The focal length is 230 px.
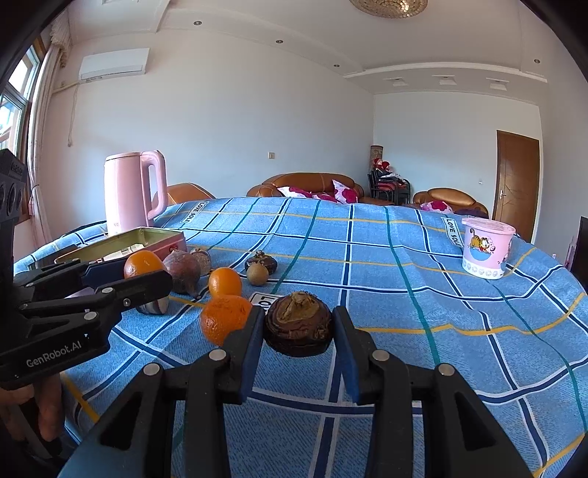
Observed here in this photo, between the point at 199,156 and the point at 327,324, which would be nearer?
the point at 327,324

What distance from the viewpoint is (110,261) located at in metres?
0.129

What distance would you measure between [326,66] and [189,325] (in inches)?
164.15

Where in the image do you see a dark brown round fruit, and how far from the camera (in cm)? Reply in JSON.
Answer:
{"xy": [300, 324], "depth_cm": 10.3}

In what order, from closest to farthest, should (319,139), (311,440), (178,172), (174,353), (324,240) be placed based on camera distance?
(311,440), (174,353), (324,240), (178,172), (319,139)

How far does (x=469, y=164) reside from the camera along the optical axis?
2.833 m

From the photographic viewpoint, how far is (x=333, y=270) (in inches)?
11.72

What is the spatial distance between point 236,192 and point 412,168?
3218mm

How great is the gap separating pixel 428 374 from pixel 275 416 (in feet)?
0.294

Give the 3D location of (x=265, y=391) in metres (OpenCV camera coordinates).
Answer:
(-0.020, 0.089, 0.125)

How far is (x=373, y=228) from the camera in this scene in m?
0.427

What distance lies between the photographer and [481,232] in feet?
0.838

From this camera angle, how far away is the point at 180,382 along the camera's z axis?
0.205 ft

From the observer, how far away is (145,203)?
452 mm

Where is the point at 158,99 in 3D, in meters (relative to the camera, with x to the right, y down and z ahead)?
(-1.469, -1.634, 1.633)

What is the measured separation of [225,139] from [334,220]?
2426 millimetres

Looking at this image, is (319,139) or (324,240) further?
(319,139)

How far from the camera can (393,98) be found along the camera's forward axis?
348.3 centimetres
